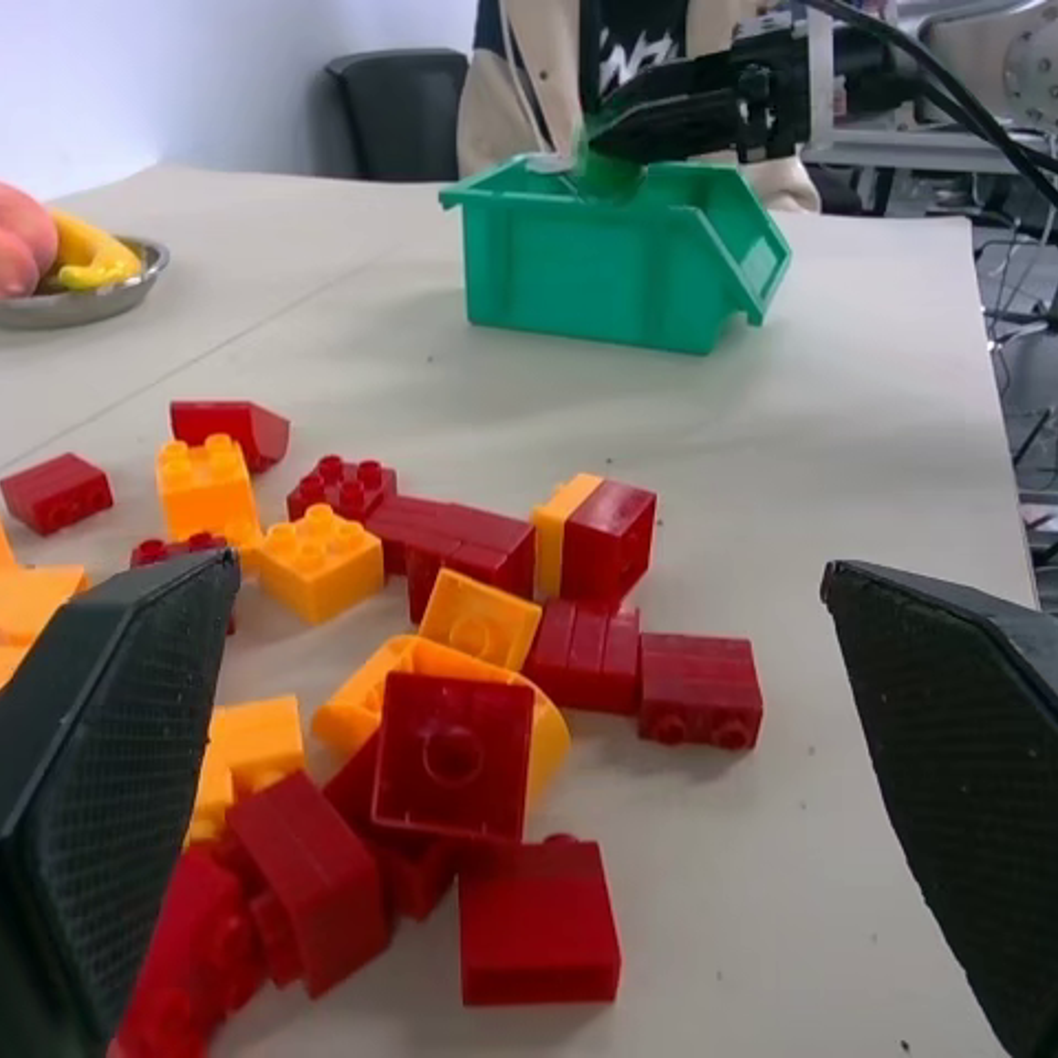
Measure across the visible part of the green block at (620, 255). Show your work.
Actual size ~ 19.6 cm
Opposite edges: (464, 250), (787, 262)
Apparent size = sqrt((787 - 464)**2 + (262 - 250)**2) = 323 px
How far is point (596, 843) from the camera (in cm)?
19.8
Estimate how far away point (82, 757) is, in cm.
6.3
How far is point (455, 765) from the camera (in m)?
0.18
